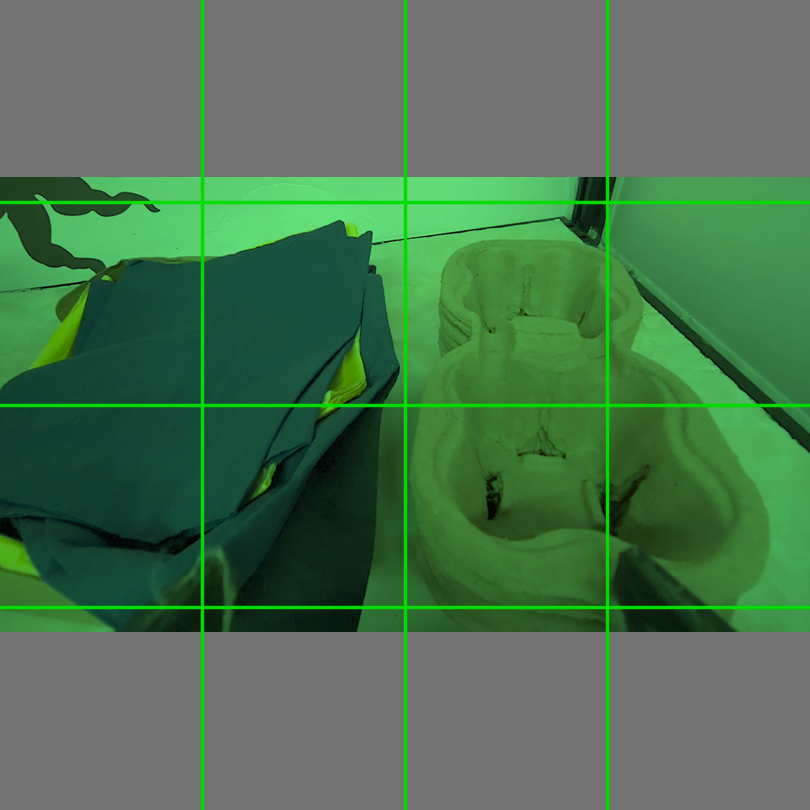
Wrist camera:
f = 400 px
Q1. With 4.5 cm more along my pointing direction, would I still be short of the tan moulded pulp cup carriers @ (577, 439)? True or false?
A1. true

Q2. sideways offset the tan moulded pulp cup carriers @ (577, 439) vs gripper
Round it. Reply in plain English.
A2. Roughly 7 cm right.

